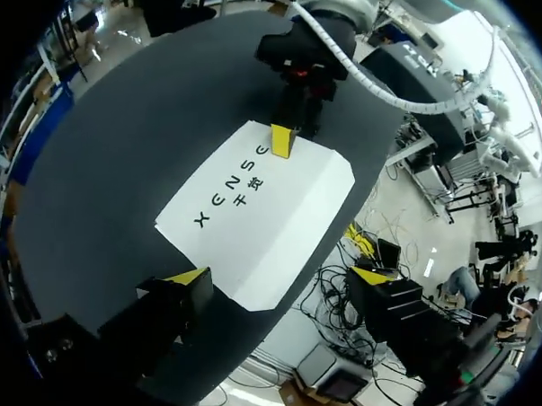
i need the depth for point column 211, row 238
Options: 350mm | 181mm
181mm
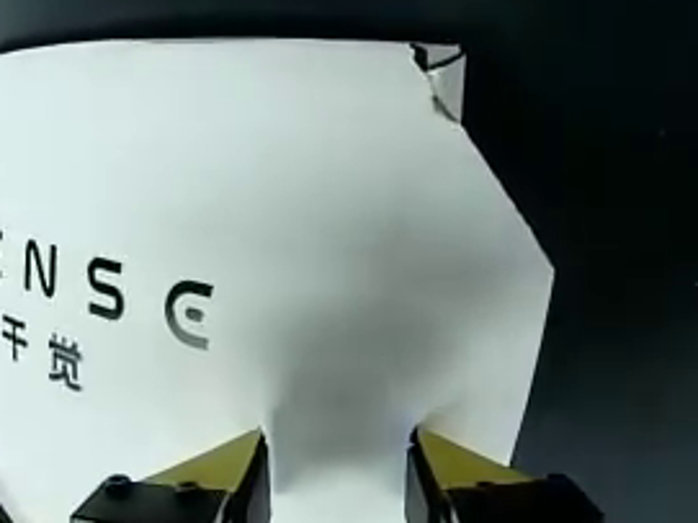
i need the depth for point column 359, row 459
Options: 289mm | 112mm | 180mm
112mm
